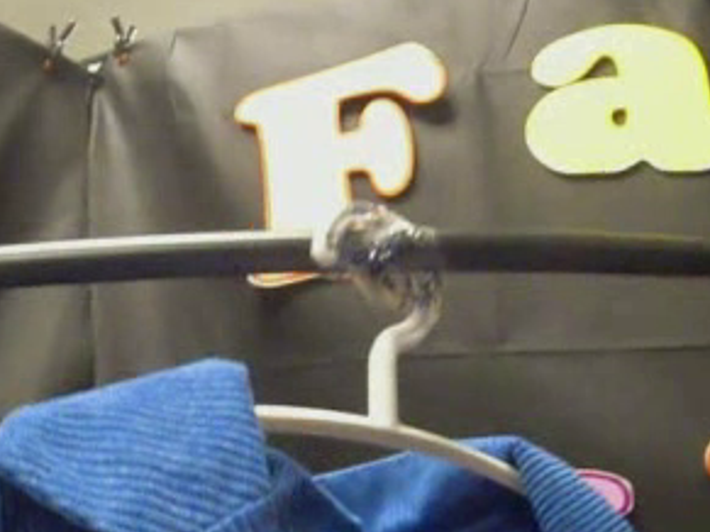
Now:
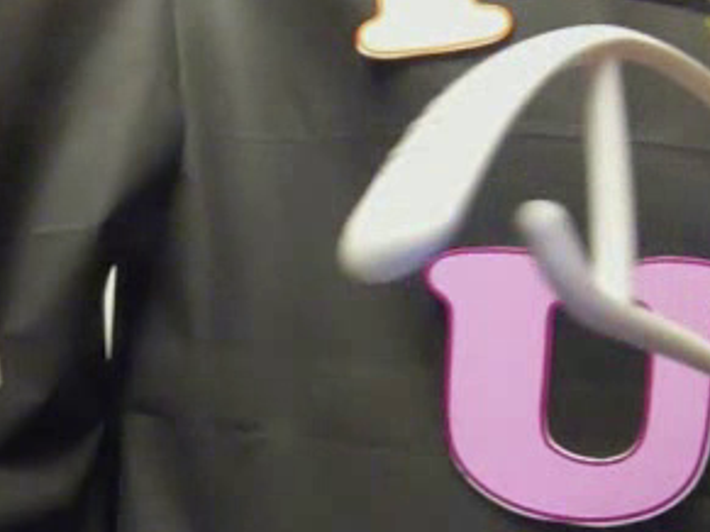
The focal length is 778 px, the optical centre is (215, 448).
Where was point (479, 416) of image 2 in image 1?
out of view
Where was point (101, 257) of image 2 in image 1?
hidden
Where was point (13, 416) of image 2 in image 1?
out of view
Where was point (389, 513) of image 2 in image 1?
out of view
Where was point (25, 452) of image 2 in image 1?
out of view
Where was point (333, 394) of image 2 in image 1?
out of view
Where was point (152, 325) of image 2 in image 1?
out of view
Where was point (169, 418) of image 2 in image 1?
out of view
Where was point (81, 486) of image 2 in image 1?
out of view
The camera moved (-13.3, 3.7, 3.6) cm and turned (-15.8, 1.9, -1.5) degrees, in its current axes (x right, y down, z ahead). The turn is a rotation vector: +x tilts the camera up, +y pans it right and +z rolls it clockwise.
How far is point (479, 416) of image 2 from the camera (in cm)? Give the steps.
Same point in image 1: out of view, so can't triangulate
Estimated depth ≈ 72.2 cm
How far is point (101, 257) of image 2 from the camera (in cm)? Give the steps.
Same point in image 1: hidden, so can't triangulate
Estimated depth ≈ 80.3 cm
